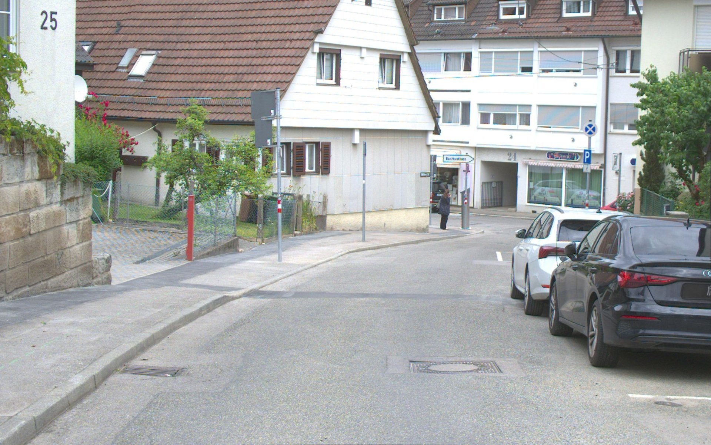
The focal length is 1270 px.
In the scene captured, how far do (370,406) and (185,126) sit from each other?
109 feet

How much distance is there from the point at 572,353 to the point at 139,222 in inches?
899

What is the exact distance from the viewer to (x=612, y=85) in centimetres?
6261

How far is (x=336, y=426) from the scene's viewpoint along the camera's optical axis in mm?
8594

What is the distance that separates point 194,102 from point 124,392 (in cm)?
3224

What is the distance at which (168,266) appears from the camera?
23.8 m

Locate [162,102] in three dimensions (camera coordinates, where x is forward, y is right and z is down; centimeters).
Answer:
(4247, -638, -385)

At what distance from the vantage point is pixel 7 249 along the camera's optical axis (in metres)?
14.4

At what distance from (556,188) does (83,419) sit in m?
67.9

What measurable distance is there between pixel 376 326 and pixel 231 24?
29965mm

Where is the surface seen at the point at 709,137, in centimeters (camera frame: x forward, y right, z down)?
(3091, 867, -195)

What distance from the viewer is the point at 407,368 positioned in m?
11.5

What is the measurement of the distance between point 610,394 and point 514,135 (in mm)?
57605

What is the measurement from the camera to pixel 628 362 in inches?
463

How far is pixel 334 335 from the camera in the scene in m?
14.0

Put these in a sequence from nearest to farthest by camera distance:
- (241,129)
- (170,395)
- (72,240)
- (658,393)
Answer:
(170,395) < (658,393) < (72,240) < (241,129)

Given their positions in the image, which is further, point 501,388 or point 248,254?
point 248,254

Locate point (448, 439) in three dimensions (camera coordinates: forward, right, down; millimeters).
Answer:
(8202, 617, 1420)

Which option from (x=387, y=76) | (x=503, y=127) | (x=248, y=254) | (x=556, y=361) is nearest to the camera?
(x=556, y=361)

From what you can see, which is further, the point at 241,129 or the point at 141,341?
the point at 241,129

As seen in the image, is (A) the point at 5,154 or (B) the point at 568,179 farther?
(B) the point at 568,179

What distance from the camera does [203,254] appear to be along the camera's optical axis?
996 inches

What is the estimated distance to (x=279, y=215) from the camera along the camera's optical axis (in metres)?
33.4
